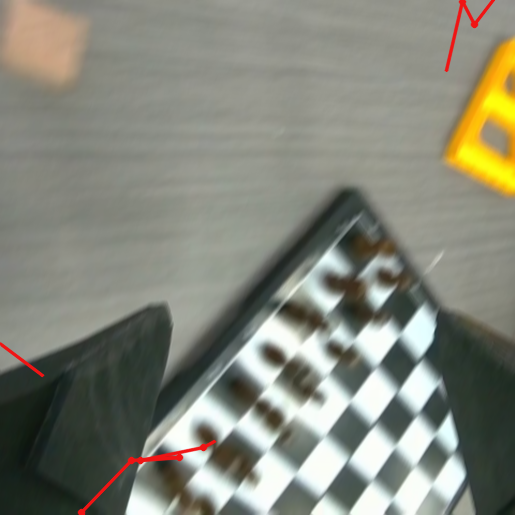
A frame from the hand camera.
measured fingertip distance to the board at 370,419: 233 millimetres
